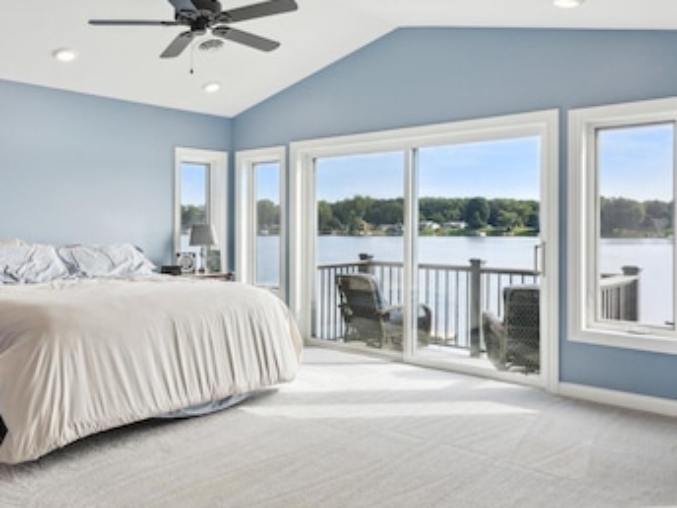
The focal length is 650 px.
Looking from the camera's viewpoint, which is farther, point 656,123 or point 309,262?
point 309,262

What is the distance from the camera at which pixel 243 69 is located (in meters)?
5.93

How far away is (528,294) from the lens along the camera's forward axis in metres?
5.29

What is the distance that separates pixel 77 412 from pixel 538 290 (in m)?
3.48

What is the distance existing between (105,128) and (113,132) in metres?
0.09

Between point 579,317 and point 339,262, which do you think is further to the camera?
point 339,262

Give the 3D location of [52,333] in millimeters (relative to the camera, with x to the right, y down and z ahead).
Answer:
(-1478, 414, 3197)

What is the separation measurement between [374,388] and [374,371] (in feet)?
1.85

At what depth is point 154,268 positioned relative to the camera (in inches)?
241

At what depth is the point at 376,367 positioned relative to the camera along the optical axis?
5736 millimetres

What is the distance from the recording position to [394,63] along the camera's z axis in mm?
5840

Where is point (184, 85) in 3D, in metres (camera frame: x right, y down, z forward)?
(-1.49, -1.62, 6.06)

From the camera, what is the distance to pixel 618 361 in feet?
15.9

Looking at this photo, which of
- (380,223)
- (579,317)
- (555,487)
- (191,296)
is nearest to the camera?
(555,487)

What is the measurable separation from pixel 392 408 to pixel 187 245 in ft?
10.3

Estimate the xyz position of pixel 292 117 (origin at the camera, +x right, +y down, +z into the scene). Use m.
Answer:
(-0.49, -1.39, 6.60)

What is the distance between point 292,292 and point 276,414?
8.32 ft

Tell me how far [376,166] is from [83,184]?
108 inches

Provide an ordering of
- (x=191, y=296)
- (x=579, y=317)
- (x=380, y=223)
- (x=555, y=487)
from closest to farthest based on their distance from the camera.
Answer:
(x=555, y=487), (x=191, y=296), (x=579, y=317), (x=380, y=223)

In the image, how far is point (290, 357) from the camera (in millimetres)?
4746

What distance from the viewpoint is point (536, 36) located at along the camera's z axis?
508 centimetres

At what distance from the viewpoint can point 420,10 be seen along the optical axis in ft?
15.9
